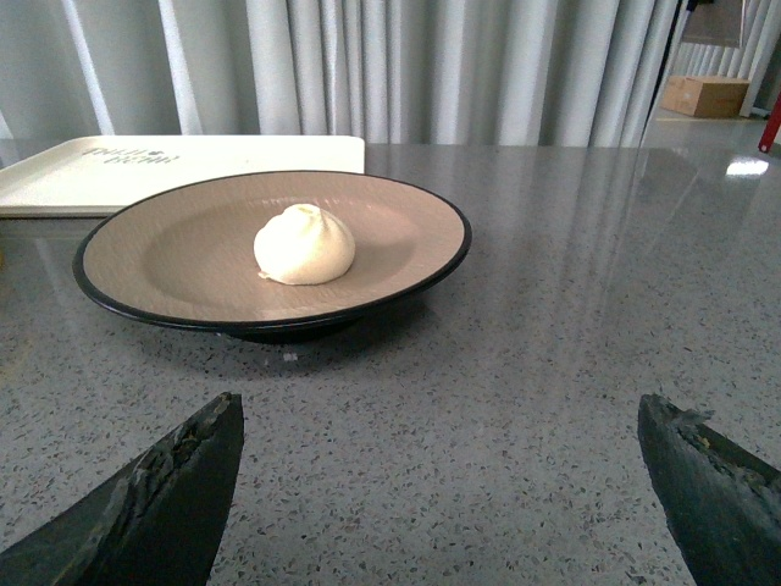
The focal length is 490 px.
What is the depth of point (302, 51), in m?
0.628
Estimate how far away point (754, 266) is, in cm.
36.7
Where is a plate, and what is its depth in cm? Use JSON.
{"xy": [169, 261], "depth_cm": 28.8}
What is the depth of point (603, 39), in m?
0.629
